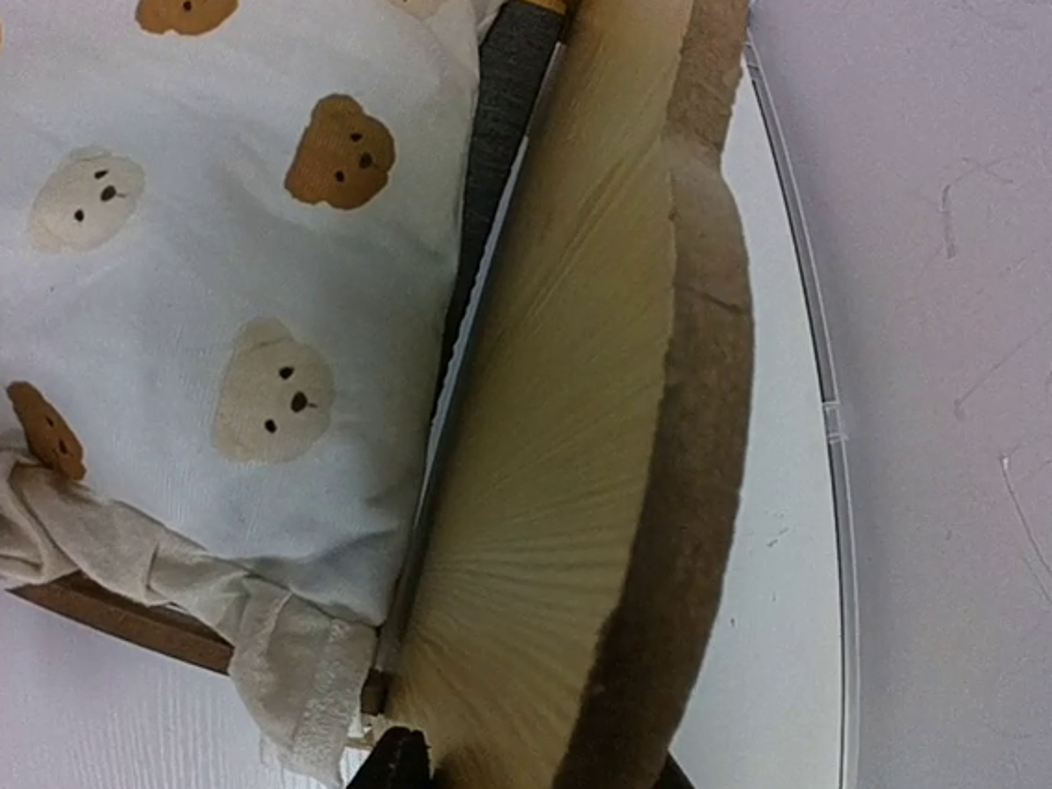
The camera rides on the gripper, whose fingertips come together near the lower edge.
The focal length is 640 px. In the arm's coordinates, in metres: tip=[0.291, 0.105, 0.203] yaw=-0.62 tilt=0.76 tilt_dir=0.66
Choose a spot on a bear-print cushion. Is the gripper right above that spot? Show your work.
Bear-print cushion: at (202, 176)
Where the gripper would land: (522, 753)
Gap right in the image: about -0.079 m
Gap up in the image: about 0.140 m
Image right, in the arm's axes = (cos(yaw), sin(yaw)) = (cos(-0.62), sin(-0.62)) = (0.814, -0.581)
Image up, in the arm's axes = (-sin(yaw), cos(yaw)) = (0.581, 0.814)
Move = gap right * image right + gap up * image up = -0.079 * (0.814, -0.581) + 0.140 * (0.581, 0.814) = (0.017, 0.160) m
Target = tip + move = (0.291, 0.105) + (0.017, 0.160) = (0.308, 0.265) m
Length of the move = sqrt(0.017^2 + 0.160^2) = 0.161 m
Lined up (within 0.02 m)? 0.161 >= 0.02, so no
